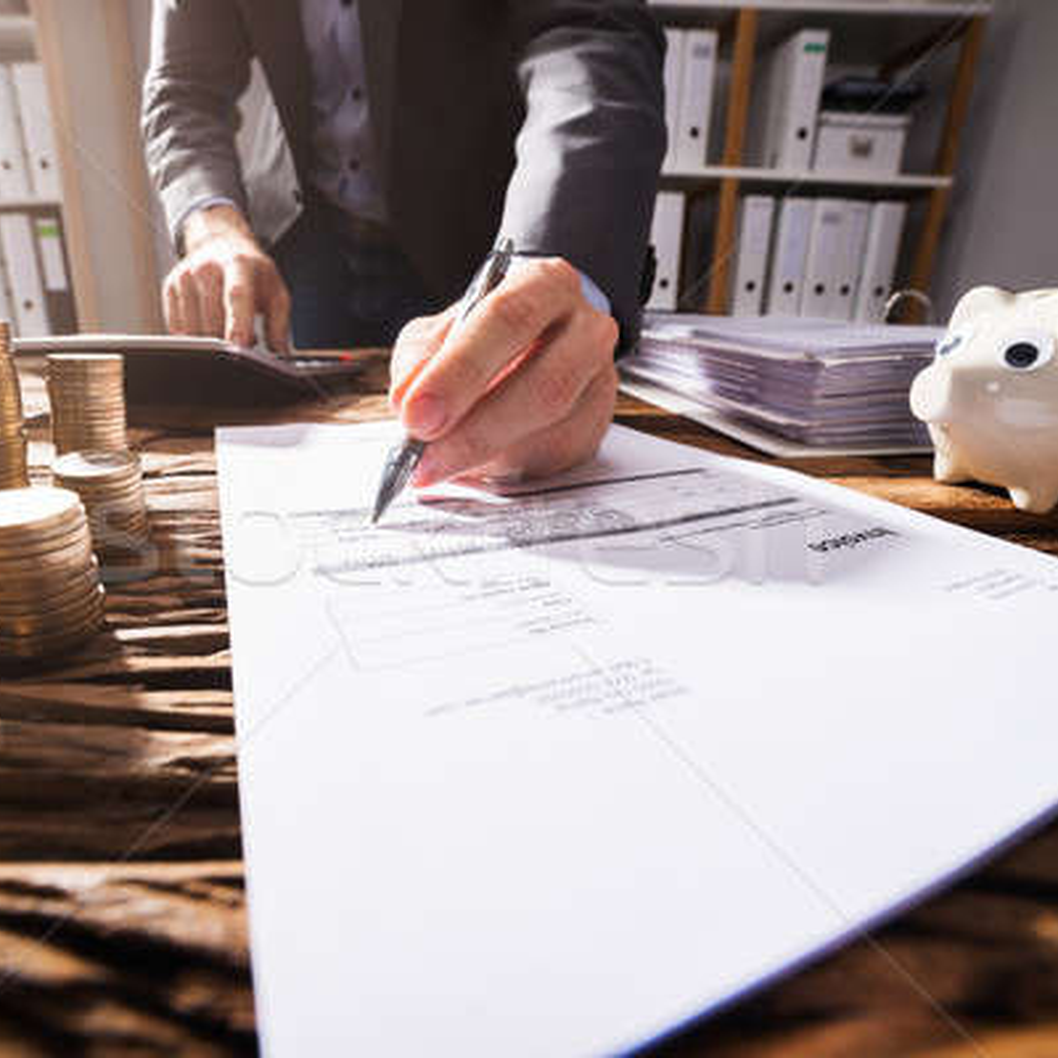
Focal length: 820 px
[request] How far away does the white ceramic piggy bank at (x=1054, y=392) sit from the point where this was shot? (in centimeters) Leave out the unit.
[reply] 38.9
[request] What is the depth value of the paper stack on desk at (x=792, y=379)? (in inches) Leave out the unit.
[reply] 21.5
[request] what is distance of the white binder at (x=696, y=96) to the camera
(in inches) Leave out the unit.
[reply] 60.1
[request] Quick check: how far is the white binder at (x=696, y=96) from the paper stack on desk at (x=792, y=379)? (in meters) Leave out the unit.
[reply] 1.231
